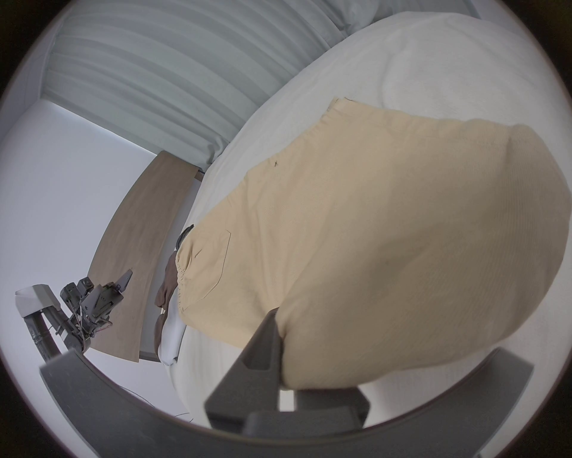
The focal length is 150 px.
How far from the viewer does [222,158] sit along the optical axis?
927mm

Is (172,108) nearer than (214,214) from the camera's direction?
No

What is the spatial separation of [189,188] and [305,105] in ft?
3.850

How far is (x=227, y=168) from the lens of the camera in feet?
2.037

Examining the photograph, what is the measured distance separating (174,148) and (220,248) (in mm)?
1308

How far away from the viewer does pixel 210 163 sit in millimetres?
1208

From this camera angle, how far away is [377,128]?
134mm

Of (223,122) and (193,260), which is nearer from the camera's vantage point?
(193,260)

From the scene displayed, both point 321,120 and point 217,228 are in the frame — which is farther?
point 217,228

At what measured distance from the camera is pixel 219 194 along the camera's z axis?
508 millimetres

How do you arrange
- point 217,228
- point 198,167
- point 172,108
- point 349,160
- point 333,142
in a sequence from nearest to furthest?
point 349,160 → point 333,142 → point 217,228 → point 172,108 → point 198,167

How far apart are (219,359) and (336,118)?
1.308ft

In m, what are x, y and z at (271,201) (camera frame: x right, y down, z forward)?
(-0.018, -0.038, 0.205)

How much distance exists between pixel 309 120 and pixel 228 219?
0.790 ft

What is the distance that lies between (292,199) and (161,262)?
3.353 ft

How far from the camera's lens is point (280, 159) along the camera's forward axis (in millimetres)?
244

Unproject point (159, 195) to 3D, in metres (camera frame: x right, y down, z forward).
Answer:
(-0.916, -0.248, 0.923)

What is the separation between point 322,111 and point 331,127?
7.2 centimetres

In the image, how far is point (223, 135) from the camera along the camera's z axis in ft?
3.442

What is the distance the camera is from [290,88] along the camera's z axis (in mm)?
565

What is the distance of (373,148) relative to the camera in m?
0.131

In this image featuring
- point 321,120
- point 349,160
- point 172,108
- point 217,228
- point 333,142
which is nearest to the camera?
point 349,160

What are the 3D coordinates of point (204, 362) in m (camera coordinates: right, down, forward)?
(-0.143, 0.234, 0.202)
